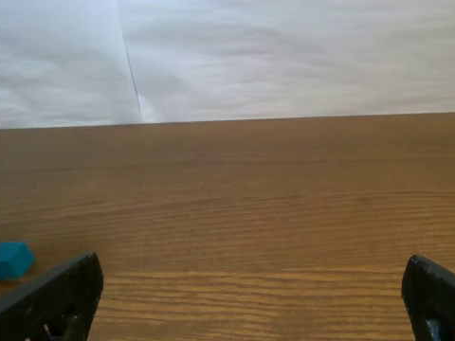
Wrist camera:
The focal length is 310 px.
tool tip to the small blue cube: 32 cm.
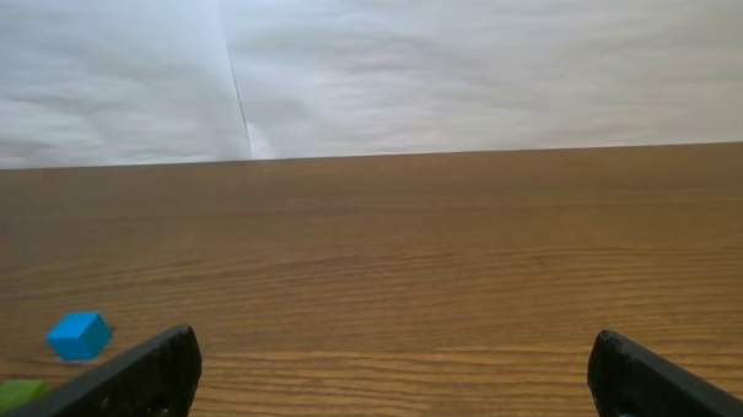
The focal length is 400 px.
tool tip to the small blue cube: 32 cm.
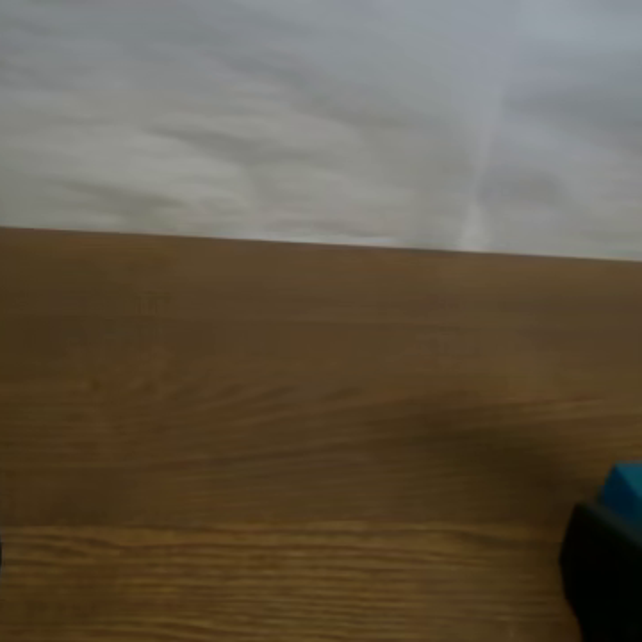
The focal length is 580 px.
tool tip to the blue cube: 31 cm.
